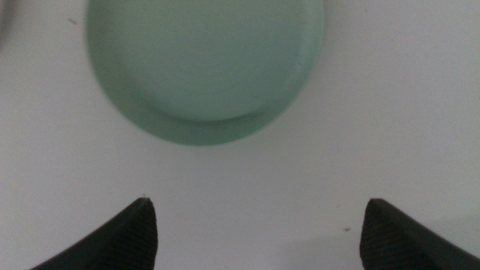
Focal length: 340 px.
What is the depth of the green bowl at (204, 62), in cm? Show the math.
Physical size ≈ 17.3 cm
Edges: (95, 72), (310, 72)
Size in the image = 310 - 95 = 215 px
Depth = focal length × physical size / size in the image = 340 × 17.3 / 215 = 27.4 cm
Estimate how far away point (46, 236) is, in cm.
29.8
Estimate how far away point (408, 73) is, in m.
0.260
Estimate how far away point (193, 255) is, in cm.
28.5
